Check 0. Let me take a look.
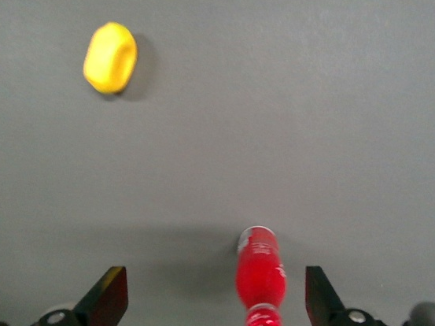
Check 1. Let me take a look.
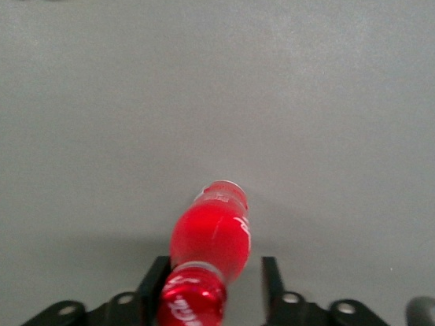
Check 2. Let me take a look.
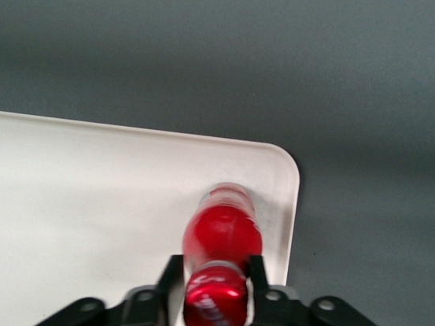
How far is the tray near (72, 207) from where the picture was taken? 31.2 centimetres.
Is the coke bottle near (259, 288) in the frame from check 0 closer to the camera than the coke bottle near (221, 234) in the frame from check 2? No.
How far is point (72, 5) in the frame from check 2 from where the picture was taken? 31.1 centimetres.
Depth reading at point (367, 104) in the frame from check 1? 28.4 centimetres.
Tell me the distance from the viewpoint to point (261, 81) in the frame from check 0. 38.3 centimetres.
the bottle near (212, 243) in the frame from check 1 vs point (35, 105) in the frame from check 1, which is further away Point (35, 105) in the frame from check 1.
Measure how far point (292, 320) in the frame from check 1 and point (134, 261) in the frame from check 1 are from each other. 24.9 centimetres.
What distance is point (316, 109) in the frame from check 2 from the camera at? 29.4 centimetres.
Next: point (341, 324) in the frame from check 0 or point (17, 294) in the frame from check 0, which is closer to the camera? Point (341, 324) in the frame from check 0.
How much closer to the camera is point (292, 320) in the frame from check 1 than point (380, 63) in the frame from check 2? 19.8 centimetres.
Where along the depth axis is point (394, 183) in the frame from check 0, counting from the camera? 38.5 centimetres.
